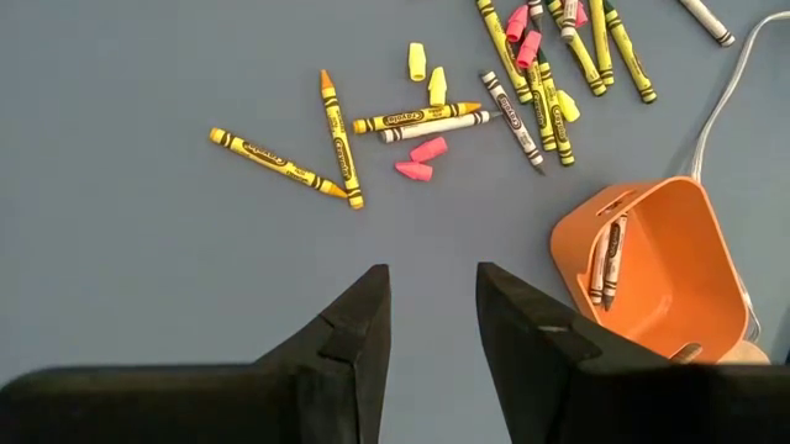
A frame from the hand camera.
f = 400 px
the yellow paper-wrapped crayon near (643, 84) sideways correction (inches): right by 7
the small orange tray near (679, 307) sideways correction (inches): right by 9
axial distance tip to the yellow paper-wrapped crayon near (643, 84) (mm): 236
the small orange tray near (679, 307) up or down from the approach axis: down
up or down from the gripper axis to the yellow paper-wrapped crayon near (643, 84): up
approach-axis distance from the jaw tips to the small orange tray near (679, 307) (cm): 20
